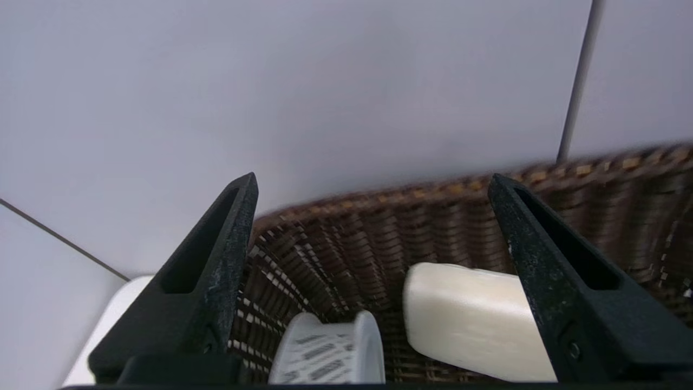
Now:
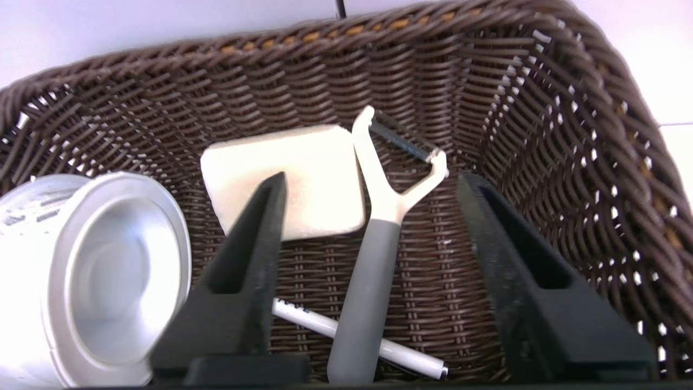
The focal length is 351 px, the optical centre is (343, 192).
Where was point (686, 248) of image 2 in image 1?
out of view
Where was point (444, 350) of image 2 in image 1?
out of view
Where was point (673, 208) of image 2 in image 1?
out of view
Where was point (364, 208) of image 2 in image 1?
hidden
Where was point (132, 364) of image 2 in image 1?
out of view
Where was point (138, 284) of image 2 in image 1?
out of view
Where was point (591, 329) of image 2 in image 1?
on the gripper
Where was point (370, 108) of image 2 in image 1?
hidden
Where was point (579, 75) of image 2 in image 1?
out of view
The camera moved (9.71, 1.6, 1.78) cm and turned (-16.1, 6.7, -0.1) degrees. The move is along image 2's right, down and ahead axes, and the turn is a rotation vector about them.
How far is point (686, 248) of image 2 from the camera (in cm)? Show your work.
In image 1: out of view, so can't triangulate
Depth ≈ 10.8 cm
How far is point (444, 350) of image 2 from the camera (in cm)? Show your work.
In image 1: out of view, so can't triangulate
Depth ≈ 18.9 cm
